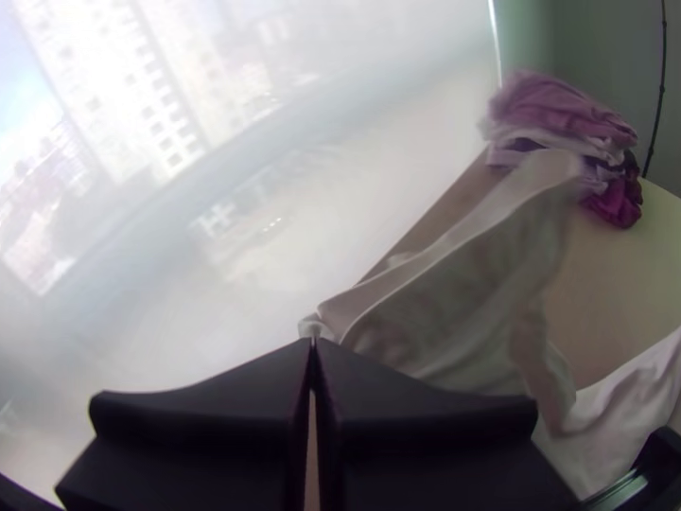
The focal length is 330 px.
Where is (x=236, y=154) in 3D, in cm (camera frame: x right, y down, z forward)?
(-14.4, -14.4, 43.1)

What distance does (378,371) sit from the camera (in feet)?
0.226

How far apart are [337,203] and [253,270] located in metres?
0.192

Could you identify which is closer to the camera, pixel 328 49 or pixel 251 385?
pixel 251 385

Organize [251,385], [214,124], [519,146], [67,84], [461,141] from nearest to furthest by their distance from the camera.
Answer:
[251,385]
[67,84]
[214,124]
[519,146]
[461,141]

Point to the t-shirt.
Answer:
(458, 323)

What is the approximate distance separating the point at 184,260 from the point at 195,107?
0.709 feet

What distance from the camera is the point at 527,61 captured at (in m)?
0.850

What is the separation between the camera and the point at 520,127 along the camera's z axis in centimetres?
50.7

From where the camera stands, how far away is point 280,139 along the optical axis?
47.1 centimetres

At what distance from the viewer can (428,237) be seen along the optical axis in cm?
51.0

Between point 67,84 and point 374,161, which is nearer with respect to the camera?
point 67,84

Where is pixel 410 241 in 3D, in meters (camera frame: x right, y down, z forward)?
(0.112, -0.022, 0.516)

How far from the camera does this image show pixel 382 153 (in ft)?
2.038

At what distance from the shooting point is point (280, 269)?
0.549 m

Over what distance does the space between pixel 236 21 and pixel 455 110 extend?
58.4 centimetres

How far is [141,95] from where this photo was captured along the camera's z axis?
301 mm

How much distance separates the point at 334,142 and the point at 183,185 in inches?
10.52
